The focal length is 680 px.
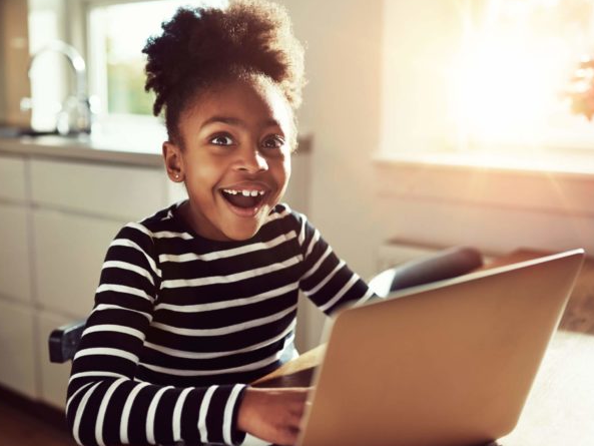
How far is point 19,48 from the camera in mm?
2772

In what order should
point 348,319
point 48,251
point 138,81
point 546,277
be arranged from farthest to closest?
point 138,81, point 48,251, point 546,277, point 348,319

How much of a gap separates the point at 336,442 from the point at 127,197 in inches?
58.8

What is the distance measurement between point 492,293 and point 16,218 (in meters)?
2.00

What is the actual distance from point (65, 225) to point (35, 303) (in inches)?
13.2

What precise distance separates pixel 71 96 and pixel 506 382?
2.61 metres

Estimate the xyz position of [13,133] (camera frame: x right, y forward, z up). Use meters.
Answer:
(-1.05, 2.51, 0.33)

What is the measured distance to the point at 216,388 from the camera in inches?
24.7

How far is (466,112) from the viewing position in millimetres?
1975

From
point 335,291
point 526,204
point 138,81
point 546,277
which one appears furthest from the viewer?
point 138,81

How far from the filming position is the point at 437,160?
172 centimetres

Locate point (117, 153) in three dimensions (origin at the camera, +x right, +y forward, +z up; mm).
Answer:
(-487, 1849, 188)

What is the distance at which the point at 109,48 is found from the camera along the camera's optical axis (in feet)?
9.22

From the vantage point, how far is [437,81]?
6.31 feet

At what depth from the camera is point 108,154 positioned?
6.16 ft

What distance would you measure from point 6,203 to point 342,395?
2045 millimetres

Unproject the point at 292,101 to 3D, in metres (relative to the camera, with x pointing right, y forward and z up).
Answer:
(-0.01, 1.01, 0.18)

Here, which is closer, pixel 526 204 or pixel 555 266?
pixel 555 266

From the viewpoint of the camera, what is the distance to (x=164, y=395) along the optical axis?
2.08ft

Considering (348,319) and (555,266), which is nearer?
(348,319)

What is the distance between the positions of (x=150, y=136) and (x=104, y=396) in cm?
177

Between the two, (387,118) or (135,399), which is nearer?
(135,399)

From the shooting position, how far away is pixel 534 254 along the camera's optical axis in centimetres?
134
